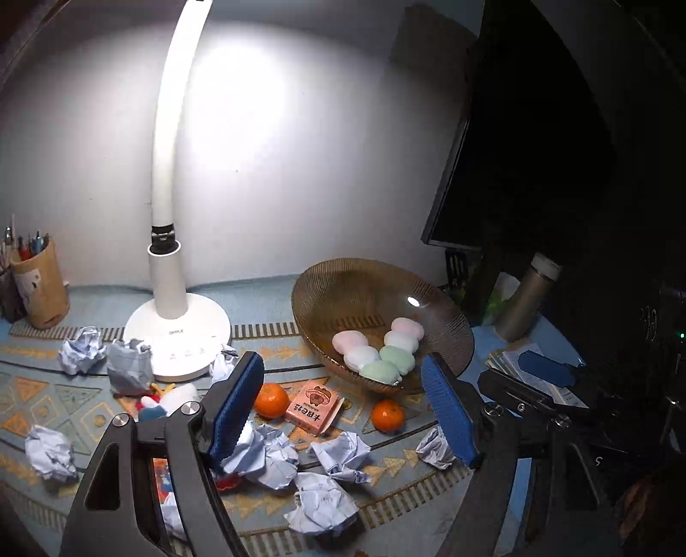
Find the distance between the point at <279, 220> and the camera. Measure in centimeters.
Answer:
38.2 centimeters, roughly.
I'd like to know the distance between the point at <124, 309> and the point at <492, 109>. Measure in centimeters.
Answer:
It's about 62.0 centimeters.
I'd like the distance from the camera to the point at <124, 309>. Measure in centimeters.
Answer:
It's 30.7 centimeters away.
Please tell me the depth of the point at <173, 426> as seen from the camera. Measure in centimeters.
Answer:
I'd say 6.2 centimeters.
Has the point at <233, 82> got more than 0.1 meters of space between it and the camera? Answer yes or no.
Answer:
Yes.
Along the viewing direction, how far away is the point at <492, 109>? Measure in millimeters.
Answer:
The depth is 263 millimeters.
